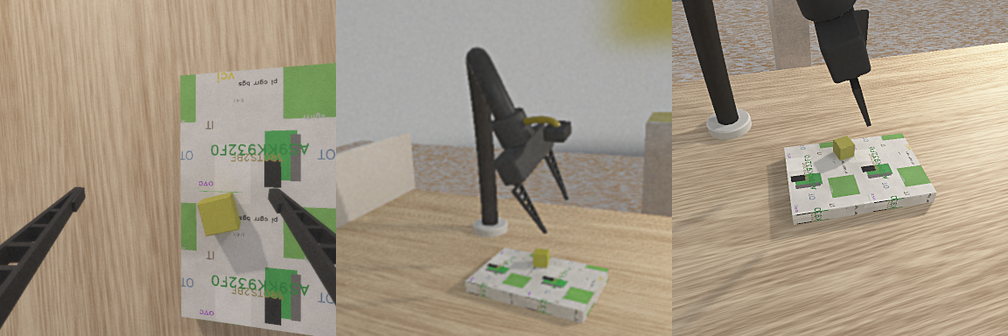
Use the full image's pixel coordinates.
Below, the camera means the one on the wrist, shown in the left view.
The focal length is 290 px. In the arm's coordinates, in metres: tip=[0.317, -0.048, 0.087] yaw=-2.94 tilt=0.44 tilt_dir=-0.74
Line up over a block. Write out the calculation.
Block: pixel (219, 214)
Spot straight below the gripper: (207, 179)
Error right in the picture ≈ 0.016 m
Error up in the picture ≈ -0.028 m
Picture right, in the arm's axes = (cos(yaw), sin(yaw)) = (cos(-2.94), sin(-2.94)) = (-0.980, -0.200)
Picture up, in the arm's axes = (-sin(yaw), cos(yaw)) = (0.200, -0.980)
Move = error right × picture right + error up × picture up = 0.016 × (-0.980, -0.200) + (-0.028) × (0.200, -0.980) = (-0.021, 0.024) m
Target = tip + move = (0.317, -0.048) + (-0.021, 0.024) = (0.296, -0.024) m
Distance to move = √((-0.021)² + 0.024²) = 0.032 m
Lined up already (within 0.02 m)? 0.032 ≥ 0.02, so no
